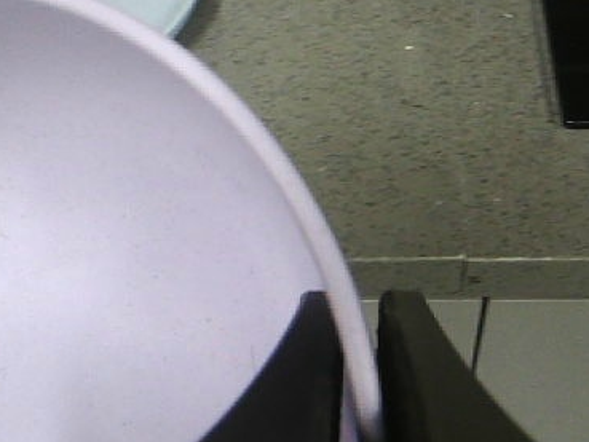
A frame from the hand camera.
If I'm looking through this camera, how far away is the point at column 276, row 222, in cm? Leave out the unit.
12.9
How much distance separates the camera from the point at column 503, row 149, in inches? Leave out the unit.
17.6
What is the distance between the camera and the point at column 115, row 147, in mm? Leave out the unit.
141
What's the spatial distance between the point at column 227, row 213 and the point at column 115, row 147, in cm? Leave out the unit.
2.3
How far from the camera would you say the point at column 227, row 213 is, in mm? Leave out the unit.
136
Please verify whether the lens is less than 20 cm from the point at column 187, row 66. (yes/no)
Yes
